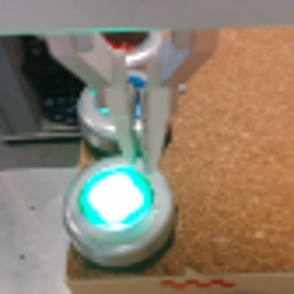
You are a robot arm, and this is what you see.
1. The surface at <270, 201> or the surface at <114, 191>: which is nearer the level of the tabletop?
surface at <270, 201>
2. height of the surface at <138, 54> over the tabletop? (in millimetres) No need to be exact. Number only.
39
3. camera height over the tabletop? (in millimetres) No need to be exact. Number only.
233
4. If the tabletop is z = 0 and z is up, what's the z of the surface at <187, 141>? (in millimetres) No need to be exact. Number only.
0
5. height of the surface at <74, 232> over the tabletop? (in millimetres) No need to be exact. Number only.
30
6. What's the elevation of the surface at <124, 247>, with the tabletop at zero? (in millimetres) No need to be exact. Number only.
30
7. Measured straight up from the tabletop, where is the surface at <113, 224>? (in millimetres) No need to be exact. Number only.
36
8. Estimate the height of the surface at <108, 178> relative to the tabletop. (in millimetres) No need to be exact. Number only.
37
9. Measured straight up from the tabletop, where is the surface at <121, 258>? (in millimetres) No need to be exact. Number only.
23
